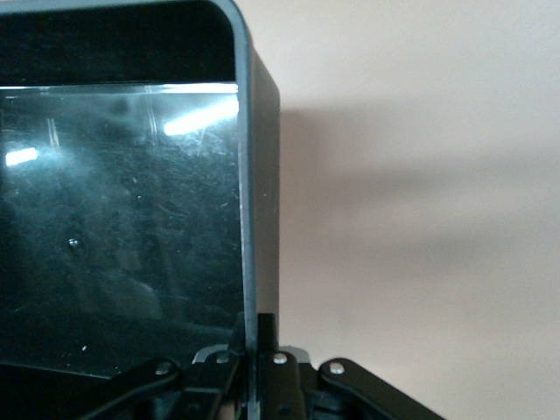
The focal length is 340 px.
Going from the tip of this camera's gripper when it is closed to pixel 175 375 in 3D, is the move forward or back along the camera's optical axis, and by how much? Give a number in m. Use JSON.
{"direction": "back", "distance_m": 0.055}

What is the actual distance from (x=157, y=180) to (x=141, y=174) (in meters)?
0.012

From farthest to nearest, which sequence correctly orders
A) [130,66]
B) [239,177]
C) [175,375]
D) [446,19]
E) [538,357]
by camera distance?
1. [538,357]
2. [446,19]
3. [239,177]
4. [130,66]
5. [175,375]

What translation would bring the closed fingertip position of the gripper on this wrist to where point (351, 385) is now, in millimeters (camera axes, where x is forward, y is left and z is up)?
(-62, -32, 7)

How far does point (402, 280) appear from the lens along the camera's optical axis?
12.78 inches

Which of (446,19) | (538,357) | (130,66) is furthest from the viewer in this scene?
(538,357)

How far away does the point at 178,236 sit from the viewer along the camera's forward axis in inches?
9.73

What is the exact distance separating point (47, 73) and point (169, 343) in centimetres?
20.8

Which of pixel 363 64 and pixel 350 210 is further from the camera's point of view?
pixel 350 210

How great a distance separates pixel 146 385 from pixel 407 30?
0.995 ft

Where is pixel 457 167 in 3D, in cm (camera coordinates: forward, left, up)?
(29.5, -15.3, 3.8)

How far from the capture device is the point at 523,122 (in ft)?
0.919

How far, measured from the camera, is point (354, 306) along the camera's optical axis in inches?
13.27

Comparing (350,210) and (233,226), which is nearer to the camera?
(233,226)

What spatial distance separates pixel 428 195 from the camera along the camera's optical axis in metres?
0.304

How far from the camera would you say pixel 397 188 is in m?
0.306

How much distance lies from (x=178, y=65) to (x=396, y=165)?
204mm

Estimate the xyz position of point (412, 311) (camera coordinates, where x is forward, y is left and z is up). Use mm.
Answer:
(330, -128, -98)

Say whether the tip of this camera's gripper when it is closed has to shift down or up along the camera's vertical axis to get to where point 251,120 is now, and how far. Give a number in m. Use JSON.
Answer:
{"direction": "up", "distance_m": 0.089}

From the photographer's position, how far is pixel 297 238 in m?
0.329

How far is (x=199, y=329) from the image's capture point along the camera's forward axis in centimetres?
26.3

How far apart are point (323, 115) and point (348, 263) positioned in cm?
14.1

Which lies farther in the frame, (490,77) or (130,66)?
(490,77)

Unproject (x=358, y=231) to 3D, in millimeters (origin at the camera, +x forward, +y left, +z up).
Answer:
(320, -72, -19)

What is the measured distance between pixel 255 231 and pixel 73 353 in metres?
0.258

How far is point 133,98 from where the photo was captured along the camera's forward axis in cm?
22.5

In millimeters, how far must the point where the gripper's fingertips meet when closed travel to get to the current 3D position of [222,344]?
114
